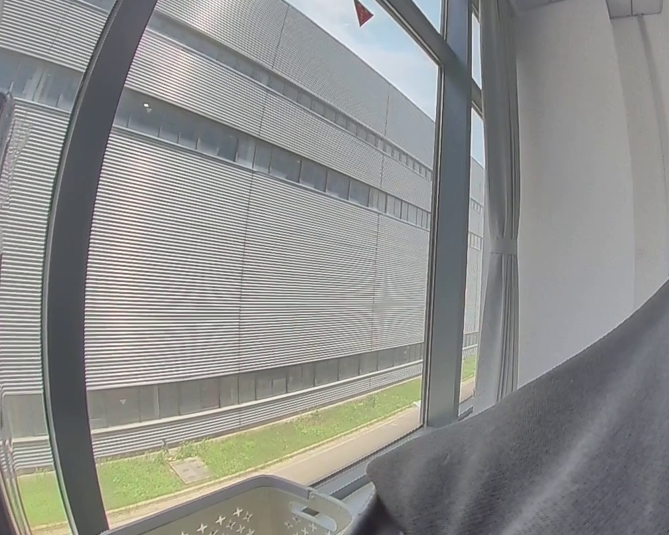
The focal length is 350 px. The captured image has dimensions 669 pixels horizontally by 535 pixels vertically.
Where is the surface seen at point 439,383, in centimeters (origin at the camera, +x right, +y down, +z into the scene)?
(48.9, 56.7, 156.3)

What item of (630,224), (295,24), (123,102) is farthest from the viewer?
(630,224)

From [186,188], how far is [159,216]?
0.097 metres

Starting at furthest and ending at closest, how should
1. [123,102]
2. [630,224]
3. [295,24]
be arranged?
[630,224] → [295,24] → [123,102]

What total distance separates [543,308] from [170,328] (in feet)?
6.186

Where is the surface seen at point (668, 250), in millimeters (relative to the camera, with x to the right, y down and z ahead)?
(1981, -116, 1463)

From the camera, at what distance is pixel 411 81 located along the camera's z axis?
4.809 ft

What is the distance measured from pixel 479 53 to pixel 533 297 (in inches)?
60.50

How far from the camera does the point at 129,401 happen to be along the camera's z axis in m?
0.715

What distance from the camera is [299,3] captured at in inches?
39.89

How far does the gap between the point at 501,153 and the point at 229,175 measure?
1.432 meters

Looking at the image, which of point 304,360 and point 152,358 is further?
point 304,360

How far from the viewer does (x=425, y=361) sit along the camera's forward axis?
158.5 centimetres

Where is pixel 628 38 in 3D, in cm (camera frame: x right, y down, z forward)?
(196.1, -169.0, 158.6)

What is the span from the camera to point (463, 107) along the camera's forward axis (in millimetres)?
1555

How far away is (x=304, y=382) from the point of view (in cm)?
108.4

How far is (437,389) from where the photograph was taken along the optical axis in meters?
1.568

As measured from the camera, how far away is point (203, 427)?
0.840m

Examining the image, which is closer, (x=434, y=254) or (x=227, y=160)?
(x=227, y=160)

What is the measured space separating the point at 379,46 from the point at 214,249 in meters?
1.075

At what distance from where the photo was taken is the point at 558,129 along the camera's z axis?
1.748 m

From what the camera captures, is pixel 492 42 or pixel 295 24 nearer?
pixel 295 24

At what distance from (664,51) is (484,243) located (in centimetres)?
196.2
